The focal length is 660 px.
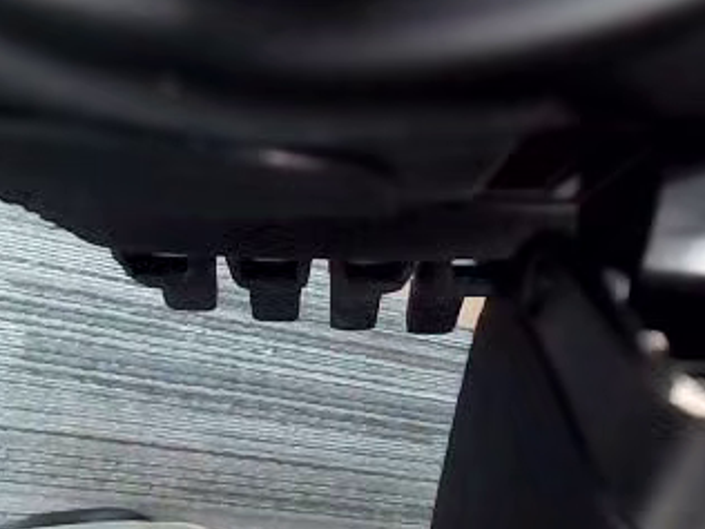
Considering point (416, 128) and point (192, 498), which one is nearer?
point (416, 128)

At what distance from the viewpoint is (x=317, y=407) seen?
575 mm

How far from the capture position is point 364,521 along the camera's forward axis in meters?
0.559

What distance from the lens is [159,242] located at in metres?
0.073

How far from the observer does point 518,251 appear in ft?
0.209

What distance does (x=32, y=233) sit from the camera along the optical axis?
535mm

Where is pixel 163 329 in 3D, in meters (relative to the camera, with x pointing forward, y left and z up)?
(0.550, 0.160, -0.055)

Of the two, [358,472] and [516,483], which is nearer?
[516,483]

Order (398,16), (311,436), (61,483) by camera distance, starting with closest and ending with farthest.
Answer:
(398,16)
(61,483)
(311,436)

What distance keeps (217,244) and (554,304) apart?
3.8cm

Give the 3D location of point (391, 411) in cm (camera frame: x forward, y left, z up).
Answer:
(59.5, -3.5, -13.5)

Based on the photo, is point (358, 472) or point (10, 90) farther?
point (358, 472)

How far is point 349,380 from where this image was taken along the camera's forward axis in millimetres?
591

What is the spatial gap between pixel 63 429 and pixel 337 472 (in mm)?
231

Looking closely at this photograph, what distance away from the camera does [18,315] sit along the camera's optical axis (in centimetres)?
51.4

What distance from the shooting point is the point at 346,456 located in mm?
571

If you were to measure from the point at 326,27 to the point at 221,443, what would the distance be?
53.4 centimetres

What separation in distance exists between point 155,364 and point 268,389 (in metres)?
0.099

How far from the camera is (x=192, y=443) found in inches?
20.95

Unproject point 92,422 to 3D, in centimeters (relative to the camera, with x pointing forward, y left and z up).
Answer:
(51.0, 20.9, -12.7)

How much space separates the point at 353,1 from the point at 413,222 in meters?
0.027

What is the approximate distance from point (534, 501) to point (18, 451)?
52.8 cm

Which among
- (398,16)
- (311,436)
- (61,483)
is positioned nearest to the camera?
(398,16)
